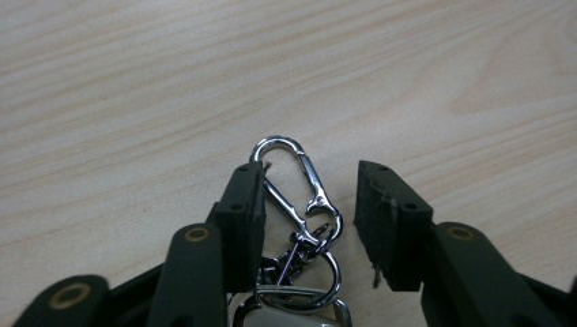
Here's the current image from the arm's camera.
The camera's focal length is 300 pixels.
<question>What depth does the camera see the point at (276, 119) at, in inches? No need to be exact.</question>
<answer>The camera is separated from the point at (276, 119) by 5 inches.</answer>
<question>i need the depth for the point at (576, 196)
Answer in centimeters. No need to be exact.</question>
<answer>In camera coordinates, the point at (576, 196) has a depth of 12 centimeters.</answer>
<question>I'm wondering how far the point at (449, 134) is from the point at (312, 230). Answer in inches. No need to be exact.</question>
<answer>The direct distance between the point at (312, 230) and the point at (449, 134) works out to 3 inches.</answer>
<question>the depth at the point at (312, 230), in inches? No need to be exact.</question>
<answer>The distance between the lens and the point at (312, 230) is 4 inches.</answer>
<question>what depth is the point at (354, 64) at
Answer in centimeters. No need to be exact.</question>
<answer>The point at (354, 64) has a depth from the camera of 13 centimeters.</answer>
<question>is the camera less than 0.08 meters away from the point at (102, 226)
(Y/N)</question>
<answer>N</answer>
